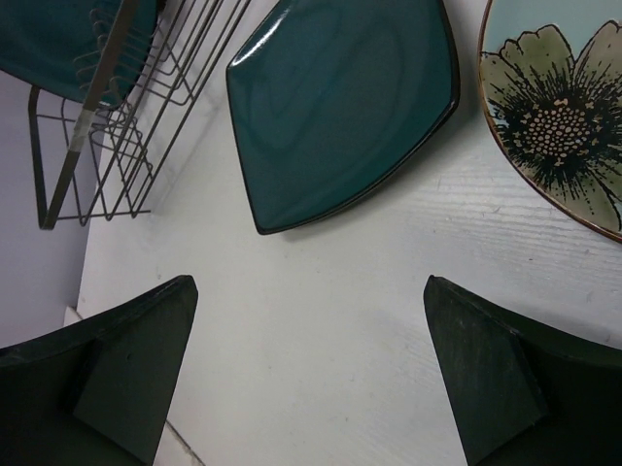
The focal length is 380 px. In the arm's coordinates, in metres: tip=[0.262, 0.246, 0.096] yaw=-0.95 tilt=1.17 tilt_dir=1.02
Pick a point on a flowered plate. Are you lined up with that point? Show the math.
Flowered plate: pixel (559, 116)
Where the gripper would land, going straight down: (424, 286)
Offset right in the picture ≈ 0.075 m
Offset up in the picture ≈ 0.073 m
Picture right, in the arm's axes = (cos(yaw), sin(yaw)) = (cos(-0.95), sin(-0.95)) = (0.582, -0.813)
Picture up, in the arm's axes = (-sin(yaw), cos(yaw)) = (0.813, 0.582)
Move = offset right × picture right + offset up × picture up = 0.075 × (0.582, -0.813) + 0.073 × (0.813, 0.582) = (0.103, -0.018) m
Target = tip + move = (0.262, 0.246) + (0.103, -0.018) = (0.365, 0.228) m
Distance to move = √(0.103² + (-0.018)²) = 0.105 m
Lined up (within 0.02 m)? 0.105 ≥ 0.02, so no
